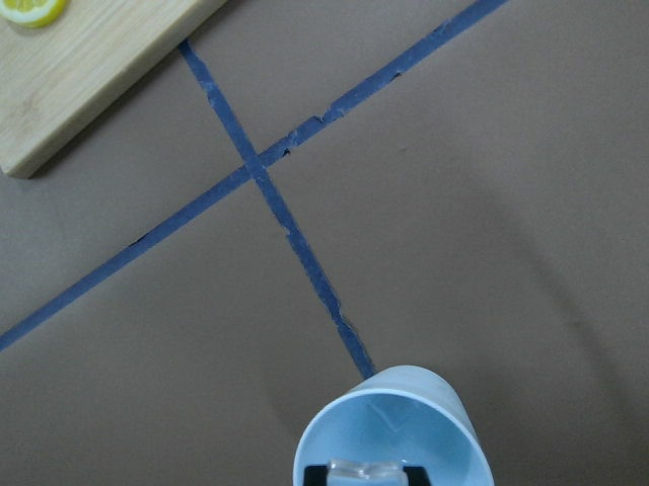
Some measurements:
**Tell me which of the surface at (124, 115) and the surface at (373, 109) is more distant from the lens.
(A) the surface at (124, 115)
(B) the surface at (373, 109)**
(A)

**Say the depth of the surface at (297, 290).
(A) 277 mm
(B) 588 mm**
(A)

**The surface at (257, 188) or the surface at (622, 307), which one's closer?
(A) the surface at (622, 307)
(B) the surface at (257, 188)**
(A)

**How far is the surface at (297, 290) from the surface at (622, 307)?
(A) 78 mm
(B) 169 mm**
(B)

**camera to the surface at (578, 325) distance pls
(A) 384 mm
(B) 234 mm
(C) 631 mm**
(B)

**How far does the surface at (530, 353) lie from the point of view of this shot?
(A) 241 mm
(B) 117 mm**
(A)

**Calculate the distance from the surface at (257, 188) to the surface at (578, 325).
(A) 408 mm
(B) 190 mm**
(B)

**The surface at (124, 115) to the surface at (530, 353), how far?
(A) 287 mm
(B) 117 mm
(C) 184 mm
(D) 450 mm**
(A)

